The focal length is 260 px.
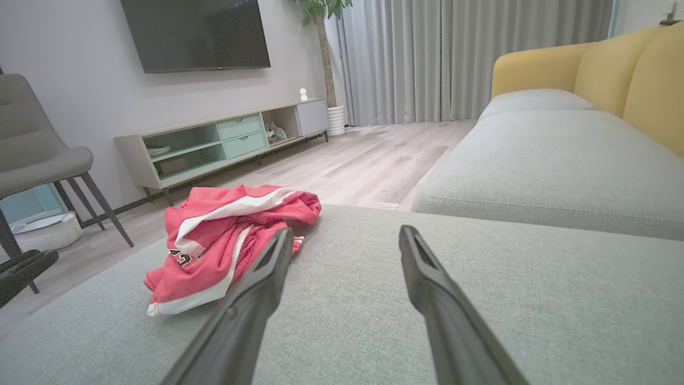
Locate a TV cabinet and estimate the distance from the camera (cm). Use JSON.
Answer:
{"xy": [225, 139], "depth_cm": 205.8}

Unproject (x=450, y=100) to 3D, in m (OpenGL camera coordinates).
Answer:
(1.337, 1.412, -3.239)

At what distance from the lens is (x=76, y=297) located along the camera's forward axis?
1.192 feet

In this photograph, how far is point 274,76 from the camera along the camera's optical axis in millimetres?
2770

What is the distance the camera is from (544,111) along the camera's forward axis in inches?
44.87

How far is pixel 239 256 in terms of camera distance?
299mm

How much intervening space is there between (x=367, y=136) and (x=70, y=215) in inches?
105.86

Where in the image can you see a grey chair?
(37, 161)

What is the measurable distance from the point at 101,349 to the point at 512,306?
15.80 inches

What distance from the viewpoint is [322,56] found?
3311mm

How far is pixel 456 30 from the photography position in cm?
290.9

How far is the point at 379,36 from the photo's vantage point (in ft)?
10.964

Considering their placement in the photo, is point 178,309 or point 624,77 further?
point 624,77

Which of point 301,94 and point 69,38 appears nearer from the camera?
point 69,38

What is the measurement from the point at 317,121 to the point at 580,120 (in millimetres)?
2428

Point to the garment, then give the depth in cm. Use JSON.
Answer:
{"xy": [225, 235], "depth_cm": 30.3}

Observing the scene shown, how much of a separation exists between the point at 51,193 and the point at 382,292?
2.326m

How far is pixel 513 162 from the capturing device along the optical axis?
0.596m

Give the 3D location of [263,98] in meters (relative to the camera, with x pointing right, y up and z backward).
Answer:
(-0.812, 1.183, -2.681)

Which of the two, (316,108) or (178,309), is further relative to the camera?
(316,108)
